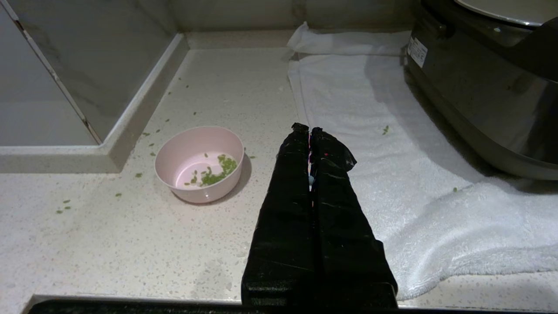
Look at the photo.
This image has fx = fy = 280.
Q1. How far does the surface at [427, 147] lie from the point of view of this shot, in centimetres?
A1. Depth: 42.7 cm.

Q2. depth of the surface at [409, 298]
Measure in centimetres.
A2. About 29.2 cm.

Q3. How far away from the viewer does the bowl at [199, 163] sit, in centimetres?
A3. The bowl at [199, 163] sits about 42.7 cm away.

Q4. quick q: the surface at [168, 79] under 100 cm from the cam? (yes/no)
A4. yes

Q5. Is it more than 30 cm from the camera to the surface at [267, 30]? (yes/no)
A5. yes

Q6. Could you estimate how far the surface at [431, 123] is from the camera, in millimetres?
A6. I'd estimate 462 mm.

